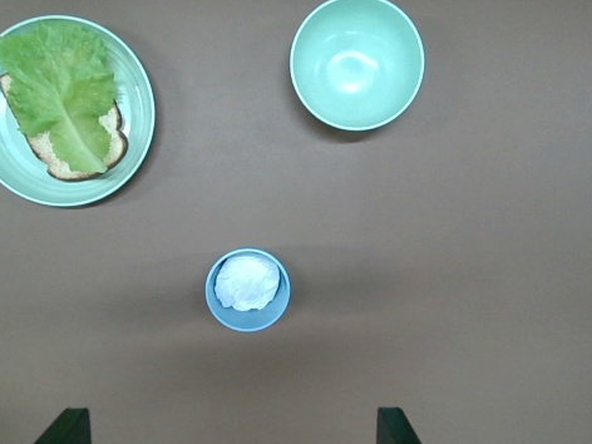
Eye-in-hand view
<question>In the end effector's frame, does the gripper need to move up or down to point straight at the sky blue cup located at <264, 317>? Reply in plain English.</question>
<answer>The gripper should go down.</answer>
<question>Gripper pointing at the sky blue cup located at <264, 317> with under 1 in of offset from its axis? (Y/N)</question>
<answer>N.</answer>
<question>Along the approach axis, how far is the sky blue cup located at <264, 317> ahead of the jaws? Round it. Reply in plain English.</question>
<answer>The sky blue cup located at <264, 317>: 13 in.</answer>
